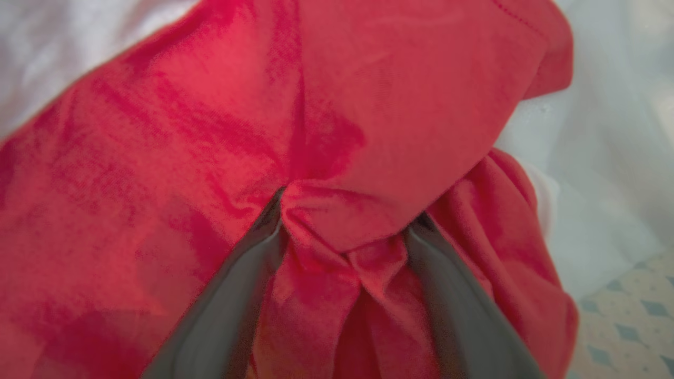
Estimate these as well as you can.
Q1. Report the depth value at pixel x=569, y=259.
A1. 103 millimeters

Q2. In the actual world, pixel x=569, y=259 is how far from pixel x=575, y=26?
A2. 93 millimeters

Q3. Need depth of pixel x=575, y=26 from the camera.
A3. 95 millimeters

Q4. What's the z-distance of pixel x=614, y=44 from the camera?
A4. 92 millimeters

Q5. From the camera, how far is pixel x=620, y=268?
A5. 96 millimeters

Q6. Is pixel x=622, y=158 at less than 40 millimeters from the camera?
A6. no

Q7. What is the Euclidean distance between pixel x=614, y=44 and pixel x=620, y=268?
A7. 88 millimeters

